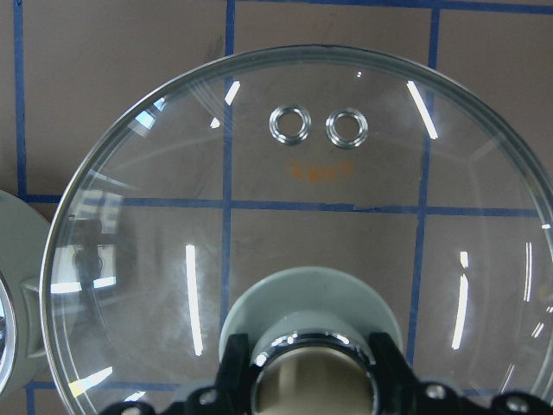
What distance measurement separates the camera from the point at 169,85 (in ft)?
0.608

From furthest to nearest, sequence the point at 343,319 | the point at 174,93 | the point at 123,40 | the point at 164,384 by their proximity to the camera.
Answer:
the point at 123,40 → the point at 164,384 → the point at 174,93 → the point at 343,319

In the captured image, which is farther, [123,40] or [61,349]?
[123,40]

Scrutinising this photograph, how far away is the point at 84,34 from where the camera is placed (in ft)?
1.492

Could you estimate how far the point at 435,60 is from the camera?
1.531 ft

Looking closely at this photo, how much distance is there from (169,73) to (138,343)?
335mm

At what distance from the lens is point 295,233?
1.571 feet

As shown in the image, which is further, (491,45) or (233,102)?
(491,45)

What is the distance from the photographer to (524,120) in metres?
0.477

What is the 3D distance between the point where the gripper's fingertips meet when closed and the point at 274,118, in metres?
0.119

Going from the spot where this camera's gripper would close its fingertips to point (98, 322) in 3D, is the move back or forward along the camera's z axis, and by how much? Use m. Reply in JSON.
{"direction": "forward", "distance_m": 0.053}

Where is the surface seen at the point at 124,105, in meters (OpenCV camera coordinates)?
(-0.183, -0.115, 0.465)

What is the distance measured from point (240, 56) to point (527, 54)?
17.15 inches

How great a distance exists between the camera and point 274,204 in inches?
18.95

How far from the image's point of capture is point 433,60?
0.466m

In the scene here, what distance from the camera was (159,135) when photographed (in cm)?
19.9

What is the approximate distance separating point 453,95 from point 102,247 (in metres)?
0.191

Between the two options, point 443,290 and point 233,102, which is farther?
point 443,290

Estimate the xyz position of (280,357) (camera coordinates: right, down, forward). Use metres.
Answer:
(0.000, 0.048, 0.127)

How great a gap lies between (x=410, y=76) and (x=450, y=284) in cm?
34.1

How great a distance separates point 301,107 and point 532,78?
1.322 feet

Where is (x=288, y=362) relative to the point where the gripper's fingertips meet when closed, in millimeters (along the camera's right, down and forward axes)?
(-9, -10, -34)

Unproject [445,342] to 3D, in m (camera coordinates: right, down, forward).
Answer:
(0.195, 0.164, 0.475)

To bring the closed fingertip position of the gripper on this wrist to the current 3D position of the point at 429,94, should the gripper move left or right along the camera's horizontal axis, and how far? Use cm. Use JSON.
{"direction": "right", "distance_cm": 5.9}

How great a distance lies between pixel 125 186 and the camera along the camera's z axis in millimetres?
206

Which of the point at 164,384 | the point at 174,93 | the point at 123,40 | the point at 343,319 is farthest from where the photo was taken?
the point at 123,40

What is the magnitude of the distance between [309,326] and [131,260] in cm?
12.7
